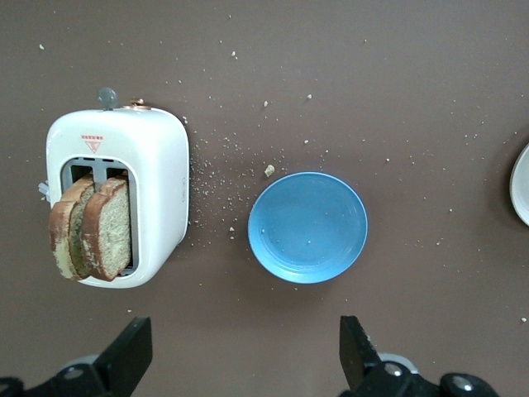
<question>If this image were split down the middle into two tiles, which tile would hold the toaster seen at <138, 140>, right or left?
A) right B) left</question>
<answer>B) left</answer>
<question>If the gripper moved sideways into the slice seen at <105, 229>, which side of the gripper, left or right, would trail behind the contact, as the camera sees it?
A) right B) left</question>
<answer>A) right</answer>
